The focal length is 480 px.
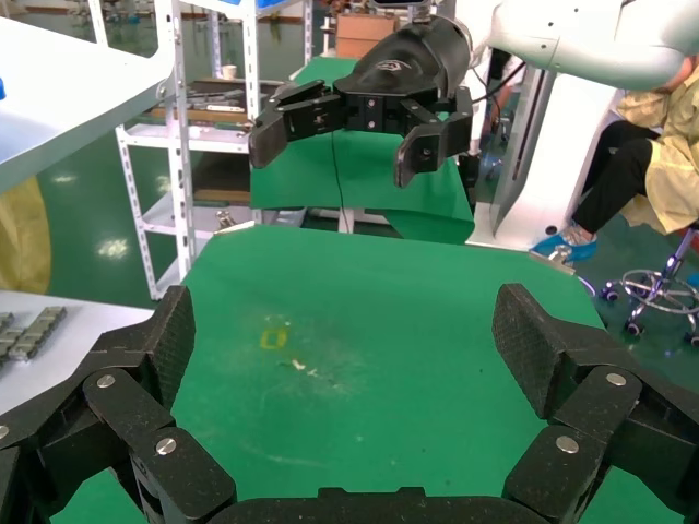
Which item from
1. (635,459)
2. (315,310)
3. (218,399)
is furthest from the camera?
(315,310)

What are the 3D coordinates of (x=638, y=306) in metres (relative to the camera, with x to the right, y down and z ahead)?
(1.159, 0.180, 2.007)

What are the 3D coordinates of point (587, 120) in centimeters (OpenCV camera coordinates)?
(76.6, -45.9, 160.8)

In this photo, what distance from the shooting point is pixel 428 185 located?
1.298m

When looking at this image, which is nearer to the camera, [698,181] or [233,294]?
[233,294]

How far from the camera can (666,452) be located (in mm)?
102

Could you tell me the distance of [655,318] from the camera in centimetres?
204.9

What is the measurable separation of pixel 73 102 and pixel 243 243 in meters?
0.331

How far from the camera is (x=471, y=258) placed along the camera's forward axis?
76.8cm

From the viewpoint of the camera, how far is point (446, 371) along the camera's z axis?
55.2 centimetres

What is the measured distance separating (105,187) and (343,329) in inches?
93.14

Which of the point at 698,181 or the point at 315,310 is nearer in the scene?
the point at 315,310

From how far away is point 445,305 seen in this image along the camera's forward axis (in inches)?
25.89

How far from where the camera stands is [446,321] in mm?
628

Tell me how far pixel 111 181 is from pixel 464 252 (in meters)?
2.361

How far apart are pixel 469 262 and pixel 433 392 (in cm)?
28.9

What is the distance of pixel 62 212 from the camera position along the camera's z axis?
2.231 m

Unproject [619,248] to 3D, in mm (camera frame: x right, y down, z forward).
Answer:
(1350, -67, 2497)

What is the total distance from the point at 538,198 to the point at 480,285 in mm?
1196

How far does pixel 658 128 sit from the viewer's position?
1.788 m

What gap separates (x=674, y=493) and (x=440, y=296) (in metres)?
0.571

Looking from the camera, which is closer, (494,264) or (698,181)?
(494,264)

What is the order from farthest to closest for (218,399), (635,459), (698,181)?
(698,181)
(218,399)
(635,459)
